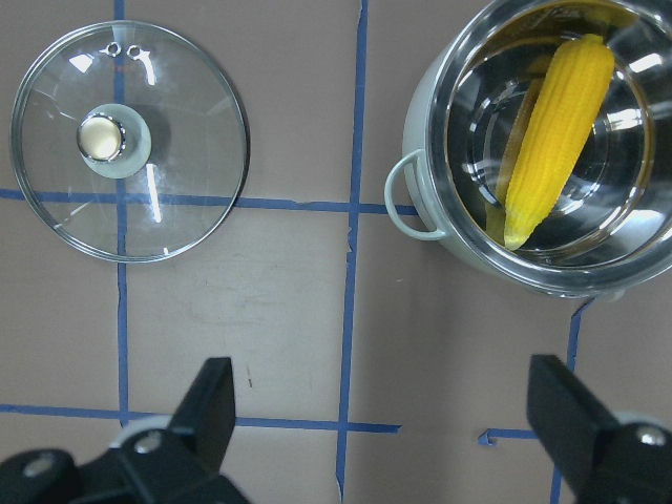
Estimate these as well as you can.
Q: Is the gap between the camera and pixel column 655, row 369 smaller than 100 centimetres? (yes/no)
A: yes
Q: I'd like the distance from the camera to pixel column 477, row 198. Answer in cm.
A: roughly 46.9 centimetres
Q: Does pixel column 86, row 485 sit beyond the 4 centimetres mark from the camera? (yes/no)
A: yes
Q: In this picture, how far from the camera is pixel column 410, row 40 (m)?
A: roughly 0.481 metres
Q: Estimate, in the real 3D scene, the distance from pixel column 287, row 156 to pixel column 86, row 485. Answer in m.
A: roughly 0.426 metres
